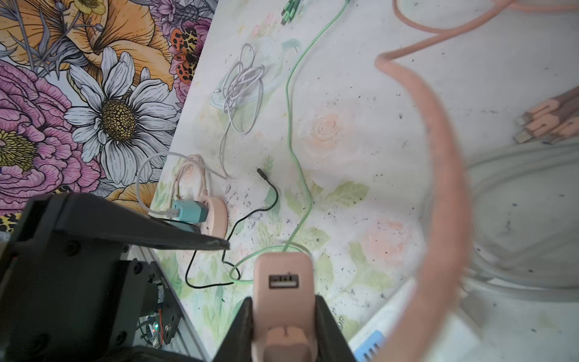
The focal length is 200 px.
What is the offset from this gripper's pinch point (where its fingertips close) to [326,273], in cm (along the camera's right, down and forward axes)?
(5.0, 3.9, 14.1)

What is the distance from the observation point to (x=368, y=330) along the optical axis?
0.172 meters

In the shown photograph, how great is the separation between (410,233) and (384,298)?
2.46 inches

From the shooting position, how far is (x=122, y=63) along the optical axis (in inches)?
21.64

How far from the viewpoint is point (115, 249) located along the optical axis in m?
0.130

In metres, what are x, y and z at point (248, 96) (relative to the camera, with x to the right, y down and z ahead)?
(-0.072, -0.179, 0.409)

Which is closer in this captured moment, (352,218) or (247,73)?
(352,218)

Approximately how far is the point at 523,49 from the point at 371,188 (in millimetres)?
156

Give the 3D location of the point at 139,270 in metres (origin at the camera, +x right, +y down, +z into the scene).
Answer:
(-0.104, 0.053, 0.146)

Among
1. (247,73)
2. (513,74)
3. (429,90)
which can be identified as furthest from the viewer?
(247,73)

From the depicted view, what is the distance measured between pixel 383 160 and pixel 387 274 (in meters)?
0.109

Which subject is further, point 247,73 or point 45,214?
point 247,73

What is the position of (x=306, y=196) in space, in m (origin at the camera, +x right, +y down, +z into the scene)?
(0.031, 0.007, 0.273)

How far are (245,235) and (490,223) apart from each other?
11.40 inches

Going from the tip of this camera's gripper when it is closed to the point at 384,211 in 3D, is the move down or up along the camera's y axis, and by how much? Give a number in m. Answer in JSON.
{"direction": "up", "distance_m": 0.031}

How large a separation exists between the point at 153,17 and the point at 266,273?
0.774 m

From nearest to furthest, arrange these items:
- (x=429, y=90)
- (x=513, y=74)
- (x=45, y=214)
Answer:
(x=45, y=214) < (x=513, y=74) < (x=429, y=90)

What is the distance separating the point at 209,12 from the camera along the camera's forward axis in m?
0.657

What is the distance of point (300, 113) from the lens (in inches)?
12.17

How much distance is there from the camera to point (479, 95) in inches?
7.01

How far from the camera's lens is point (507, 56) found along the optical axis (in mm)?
171

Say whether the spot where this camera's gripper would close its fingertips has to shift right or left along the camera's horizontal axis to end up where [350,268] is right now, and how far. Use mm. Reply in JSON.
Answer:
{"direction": "right", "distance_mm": 73}

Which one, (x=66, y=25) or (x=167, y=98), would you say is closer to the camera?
(x=66, y=25)

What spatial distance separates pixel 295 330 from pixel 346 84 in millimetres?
275

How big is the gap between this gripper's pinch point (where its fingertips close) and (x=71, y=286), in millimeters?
110

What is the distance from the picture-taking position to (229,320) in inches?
12.59

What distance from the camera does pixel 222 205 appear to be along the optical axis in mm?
377
